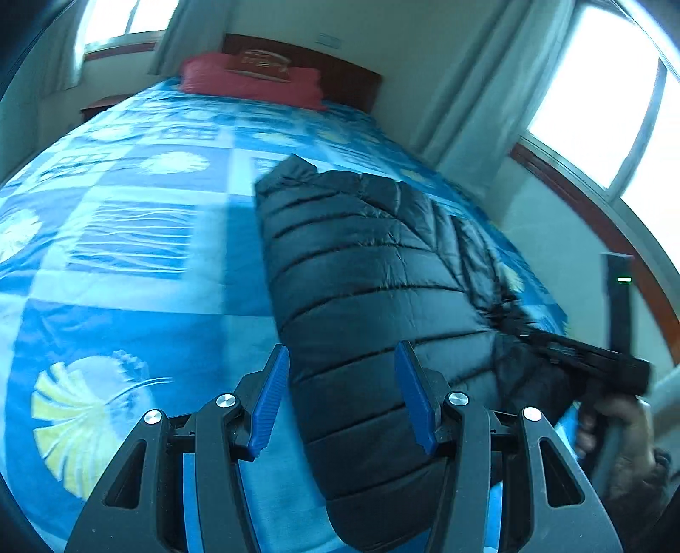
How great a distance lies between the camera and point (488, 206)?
2.766 ft

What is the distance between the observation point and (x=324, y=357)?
0.514 ft

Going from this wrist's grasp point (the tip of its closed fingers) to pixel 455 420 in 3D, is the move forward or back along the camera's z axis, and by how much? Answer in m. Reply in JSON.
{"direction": "back", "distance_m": 0.066}

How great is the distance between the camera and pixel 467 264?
9.54 inches

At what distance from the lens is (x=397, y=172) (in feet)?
2.549

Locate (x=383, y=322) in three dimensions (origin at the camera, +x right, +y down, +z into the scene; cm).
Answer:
(2.6, 2.4, 16.7)

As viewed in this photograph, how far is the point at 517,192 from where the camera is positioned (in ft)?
2.401

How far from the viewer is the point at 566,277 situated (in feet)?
1.908

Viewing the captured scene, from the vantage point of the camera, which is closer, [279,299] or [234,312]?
[279,299]

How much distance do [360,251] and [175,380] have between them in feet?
0.596

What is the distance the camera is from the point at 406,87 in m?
1.197

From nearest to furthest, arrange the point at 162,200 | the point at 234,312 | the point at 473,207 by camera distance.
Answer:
the point at 234,312 → the point at 162,200 → the point at 473,207

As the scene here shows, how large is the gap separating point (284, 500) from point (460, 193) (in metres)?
1.040

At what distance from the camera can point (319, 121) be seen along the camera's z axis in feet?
3.200

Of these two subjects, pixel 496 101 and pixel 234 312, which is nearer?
pixel 234 312

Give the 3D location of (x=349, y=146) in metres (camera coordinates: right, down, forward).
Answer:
(0.021, -0.477, 0.810)

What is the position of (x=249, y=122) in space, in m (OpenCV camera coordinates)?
(-0.297, -0.512, 0.668)

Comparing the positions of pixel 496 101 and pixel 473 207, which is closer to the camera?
pixel 496 101

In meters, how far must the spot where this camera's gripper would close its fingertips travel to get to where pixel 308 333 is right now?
0.045

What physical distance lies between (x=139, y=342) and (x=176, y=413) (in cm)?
7.0

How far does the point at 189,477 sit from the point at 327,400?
11.3 centimetres

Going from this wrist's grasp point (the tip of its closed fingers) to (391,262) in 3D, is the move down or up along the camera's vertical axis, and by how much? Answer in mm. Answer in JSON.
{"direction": "up", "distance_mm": 52}

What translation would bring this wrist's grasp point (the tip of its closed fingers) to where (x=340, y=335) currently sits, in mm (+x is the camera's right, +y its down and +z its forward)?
(-2, -3, 31)

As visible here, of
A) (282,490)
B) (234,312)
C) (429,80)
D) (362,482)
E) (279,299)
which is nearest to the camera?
(362,482)

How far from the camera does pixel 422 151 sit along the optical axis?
1.005m

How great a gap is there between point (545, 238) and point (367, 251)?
30.92 inches

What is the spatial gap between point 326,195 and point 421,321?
0.515 ft
